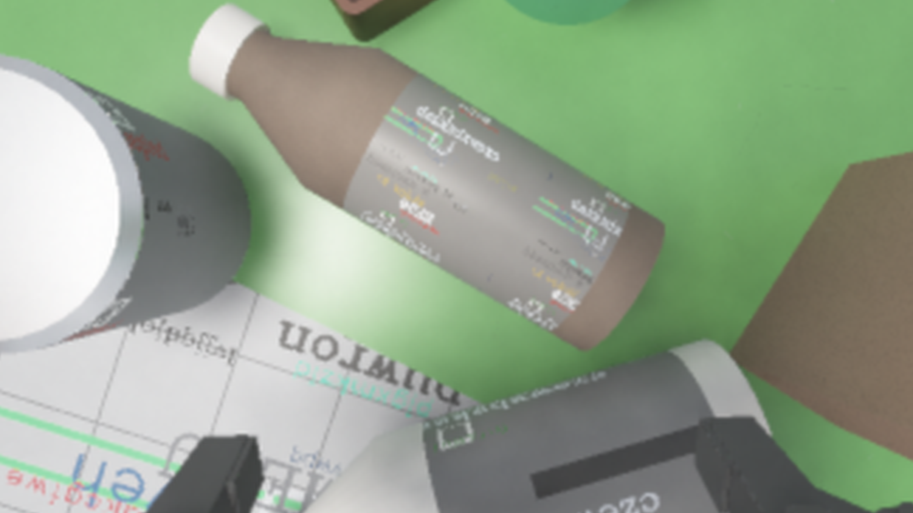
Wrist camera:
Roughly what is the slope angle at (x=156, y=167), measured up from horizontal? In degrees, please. approximately 90 degrees
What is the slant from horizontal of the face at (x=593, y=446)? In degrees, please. approximately 33 degrees
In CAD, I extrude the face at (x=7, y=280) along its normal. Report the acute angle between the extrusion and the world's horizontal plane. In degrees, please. approximately 90 degrees
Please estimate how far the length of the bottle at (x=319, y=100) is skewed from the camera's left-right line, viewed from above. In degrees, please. approximately 31 degrees
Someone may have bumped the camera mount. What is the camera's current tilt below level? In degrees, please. approximately 88 degrees
